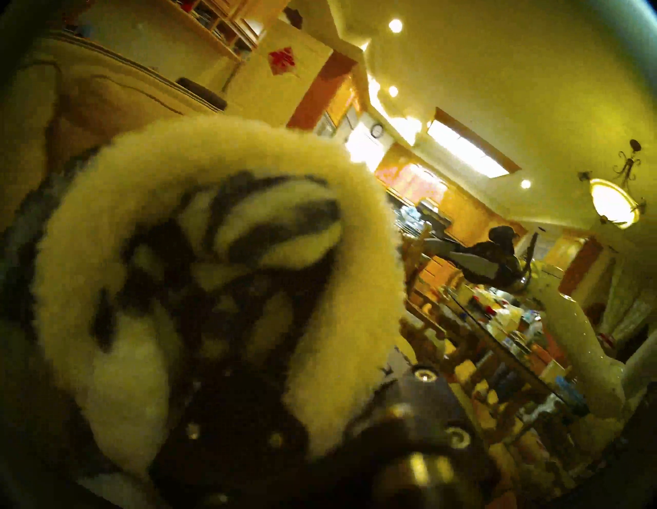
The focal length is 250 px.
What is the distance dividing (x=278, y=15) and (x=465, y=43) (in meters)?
1.806

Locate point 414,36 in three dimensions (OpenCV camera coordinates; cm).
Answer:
(94.9, -240.1, 233.2)

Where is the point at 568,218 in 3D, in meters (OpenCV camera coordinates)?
(3.965, -0.611, 3.465)

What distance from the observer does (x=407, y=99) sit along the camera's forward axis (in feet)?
12.624

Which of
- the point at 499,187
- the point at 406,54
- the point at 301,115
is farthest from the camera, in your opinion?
the point at 499,187

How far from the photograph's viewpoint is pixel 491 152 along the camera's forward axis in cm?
350.2

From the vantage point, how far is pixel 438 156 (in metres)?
4.874

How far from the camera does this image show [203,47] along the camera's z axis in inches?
70.72

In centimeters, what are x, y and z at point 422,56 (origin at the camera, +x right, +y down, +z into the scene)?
(112.3, -235.6, 260.4)

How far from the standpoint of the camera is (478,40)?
1.848 m

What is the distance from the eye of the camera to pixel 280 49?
2.264m

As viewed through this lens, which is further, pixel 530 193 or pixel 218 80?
pixel 530 193

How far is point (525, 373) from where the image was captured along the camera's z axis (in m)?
1.087

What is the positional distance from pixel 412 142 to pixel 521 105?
2834 mm

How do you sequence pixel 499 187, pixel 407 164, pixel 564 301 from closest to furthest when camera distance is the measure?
pixel 564 301, pixel 499 187, pixel 407 164

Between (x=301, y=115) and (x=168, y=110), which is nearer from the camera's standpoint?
(x=168, y=110)

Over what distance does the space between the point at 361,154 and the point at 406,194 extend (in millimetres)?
1325

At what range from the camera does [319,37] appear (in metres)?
2.869

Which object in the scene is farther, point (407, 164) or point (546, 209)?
point (407, 164)

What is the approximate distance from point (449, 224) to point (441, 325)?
383.0cm

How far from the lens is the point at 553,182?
3036 millimetres

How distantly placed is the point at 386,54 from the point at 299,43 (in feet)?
4.502

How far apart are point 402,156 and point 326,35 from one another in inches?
121.83
